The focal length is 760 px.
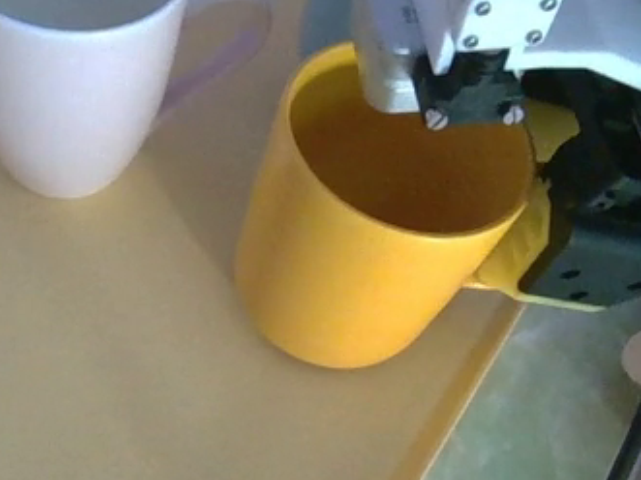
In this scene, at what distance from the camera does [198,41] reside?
368 mm

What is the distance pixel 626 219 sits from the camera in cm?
23.2

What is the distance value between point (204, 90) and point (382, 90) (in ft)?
0.59

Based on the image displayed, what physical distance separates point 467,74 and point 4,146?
0.17 metres

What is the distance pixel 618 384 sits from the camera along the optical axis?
33.9 cm

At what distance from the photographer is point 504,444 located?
1.006ft

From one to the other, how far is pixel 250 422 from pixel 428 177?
11.0cm

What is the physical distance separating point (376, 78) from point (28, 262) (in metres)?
0.16

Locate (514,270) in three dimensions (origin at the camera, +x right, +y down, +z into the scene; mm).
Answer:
(62, 10, 259)

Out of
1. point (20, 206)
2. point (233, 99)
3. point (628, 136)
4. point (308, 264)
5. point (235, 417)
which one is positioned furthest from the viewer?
point (233, 99)

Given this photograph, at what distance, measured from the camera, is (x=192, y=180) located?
33.1 centimetres

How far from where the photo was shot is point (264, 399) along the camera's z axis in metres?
0.28

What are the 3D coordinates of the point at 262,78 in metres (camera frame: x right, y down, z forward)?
(-0.029, -0.078, 0.376)

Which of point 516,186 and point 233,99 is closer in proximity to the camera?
point 516,186

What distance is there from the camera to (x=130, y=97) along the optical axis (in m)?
0.26

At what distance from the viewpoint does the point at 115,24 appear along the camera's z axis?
0.976ft

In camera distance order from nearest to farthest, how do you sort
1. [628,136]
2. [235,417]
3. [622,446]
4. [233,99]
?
[628,136], [235,417], [622,446], [233,99]

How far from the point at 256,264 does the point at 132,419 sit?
0.07 metres

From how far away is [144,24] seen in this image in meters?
0.23

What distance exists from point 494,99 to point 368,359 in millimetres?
120

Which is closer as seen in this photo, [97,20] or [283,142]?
[283,142]

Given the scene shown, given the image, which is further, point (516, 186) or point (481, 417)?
point (481, 417)

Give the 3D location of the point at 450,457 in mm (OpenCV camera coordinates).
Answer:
(49, 84, 296)
